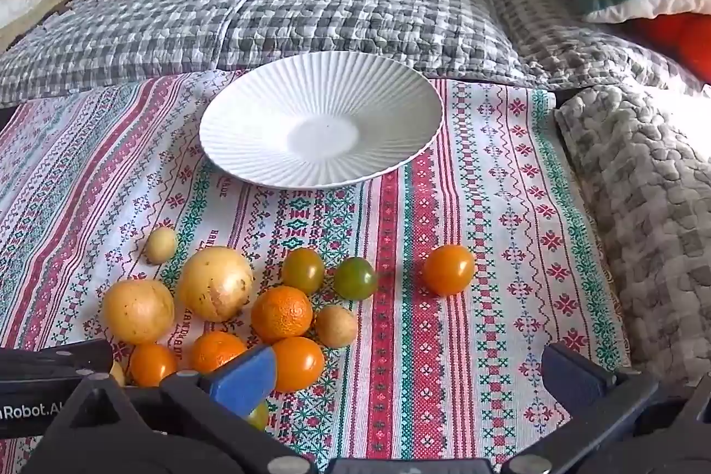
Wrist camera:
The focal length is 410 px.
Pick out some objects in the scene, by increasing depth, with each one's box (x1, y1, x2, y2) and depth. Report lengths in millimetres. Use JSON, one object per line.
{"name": "yellow potato", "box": [102, 279, 174, 345], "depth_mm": 203}
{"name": "orange tomato", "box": [128, 343, 178, 387], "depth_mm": 204}
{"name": "orange tomato", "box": [190, 330, 247, 374], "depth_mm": 206}
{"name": "orange tomato", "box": [272, 337, 324, 393], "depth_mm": 214}
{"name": "orange tomato", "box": [251, 285, 313, 345], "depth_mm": 222}
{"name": "yellow potato", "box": [177, 246, 253, 322], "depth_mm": 228}
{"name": "yellow potato", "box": [315, 305, 358, 349], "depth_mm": 232}
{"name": "green tomato", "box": [334, 257, 377, 301], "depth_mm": 255}
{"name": "green tomato", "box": [281, 248, 324, 296], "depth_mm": 255}
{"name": "orange tomato", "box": [422, 244, 475, 296], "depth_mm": 257}
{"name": "yellow potato", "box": [144, 227, 178, 264], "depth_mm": 264}
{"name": "white fluted plate", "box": [200, 51, 443, 189], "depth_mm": 375}

